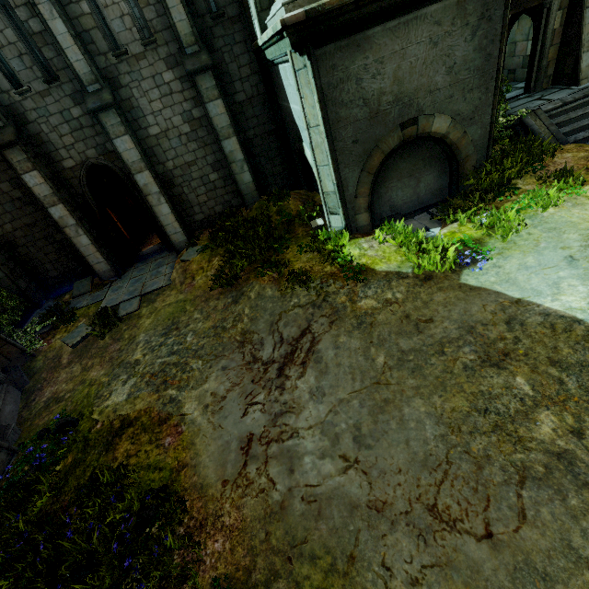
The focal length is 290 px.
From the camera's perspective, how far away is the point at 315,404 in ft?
17.2

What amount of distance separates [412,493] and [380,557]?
2.69 ft

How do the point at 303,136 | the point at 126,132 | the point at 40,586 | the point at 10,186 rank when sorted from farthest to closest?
the point at 10,186 → the point at 126,132 → the point at 303,136 → the point at 40,586

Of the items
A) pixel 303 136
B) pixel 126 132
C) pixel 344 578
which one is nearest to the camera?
pixel 344 578

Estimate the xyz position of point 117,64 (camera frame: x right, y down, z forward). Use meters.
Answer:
(-5.54, -7.18, 9.21)

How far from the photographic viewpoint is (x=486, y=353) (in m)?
4.97

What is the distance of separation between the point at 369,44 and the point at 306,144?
2839mm

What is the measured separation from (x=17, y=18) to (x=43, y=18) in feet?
3.13

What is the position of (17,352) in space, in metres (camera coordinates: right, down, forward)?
(-8.57, 1.78, 9.09)

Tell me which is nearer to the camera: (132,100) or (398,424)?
(398,424)

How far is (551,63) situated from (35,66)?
16.6 metres

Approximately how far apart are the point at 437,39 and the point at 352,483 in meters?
8.74

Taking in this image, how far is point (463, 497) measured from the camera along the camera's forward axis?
12.1ft

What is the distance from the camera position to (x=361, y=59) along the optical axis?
6230 mm

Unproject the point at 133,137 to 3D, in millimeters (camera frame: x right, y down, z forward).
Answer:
(-5270, -5149, 9664)

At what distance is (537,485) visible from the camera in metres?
3.58

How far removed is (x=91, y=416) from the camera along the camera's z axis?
21.7 ft

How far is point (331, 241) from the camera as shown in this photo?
8.03 meters

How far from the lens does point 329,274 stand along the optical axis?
7.33 m

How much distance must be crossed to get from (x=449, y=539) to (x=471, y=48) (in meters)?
9.17

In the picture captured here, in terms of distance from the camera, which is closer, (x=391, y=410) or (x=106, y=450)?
(x=391, y=410)

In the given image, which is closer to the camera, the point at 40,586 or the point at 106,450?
the point at 40,586

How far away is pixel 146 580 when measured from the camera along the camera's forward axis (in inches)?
154
